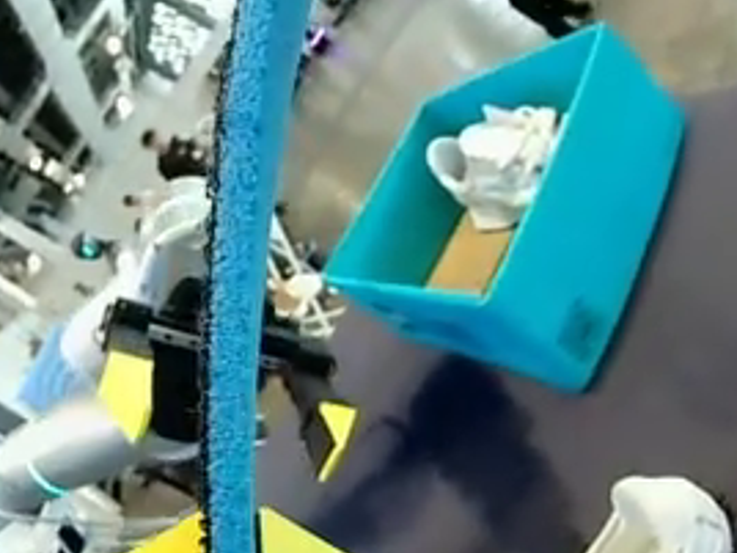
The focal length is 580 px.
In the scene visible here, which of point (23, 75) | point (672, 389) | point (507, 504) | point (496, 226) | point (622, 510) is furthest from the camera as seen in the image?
point (23, 75)

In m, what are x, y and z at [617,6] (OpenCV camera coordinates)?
(1.256, -1.266, 2.395)

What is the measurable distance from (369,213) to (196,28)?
289.77 inches

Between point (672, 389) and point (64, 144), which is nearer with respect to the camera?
point (672, 389)

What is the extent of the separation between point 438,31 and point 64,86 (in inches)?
194.29

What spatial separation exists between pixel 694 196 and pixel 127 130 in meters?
7.460

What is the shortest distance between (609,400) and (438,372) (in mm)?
258

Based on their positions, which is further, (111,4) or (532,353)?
(111,4)

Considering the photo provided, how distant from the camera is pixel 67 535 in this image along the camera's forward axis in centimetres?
305.4

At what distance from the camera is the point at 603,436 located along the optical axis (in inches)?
16.92

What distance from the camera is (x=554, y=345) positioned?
0.449 m

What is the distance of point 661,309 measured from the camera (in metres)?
0.449

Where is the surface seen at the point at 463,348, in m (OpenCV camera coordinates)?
(0.103, 0.075, 0.611)

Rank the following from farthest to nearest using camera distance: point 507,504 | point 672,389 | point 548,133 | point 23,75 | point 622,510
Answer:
point 23,75 > point 548,133 > point 507,504 > point 672,389 > point 622,510

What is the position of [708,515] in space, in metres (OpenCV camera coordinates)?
(0.185, 0.117, 0.247)

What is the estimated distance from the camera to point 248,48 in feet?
0.186

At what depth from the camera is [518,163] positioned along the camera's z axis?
586mm

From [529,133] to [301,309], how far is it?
74.33 inches

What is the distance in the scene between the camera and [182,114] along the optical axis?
7.040 metres

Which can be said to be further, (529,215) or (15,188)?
(15,188)

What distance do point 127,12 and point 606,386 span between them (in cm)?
792.8

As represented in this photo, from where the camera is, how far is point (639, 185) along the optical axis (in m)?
0.488

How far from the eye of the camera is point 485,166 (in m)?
0.619
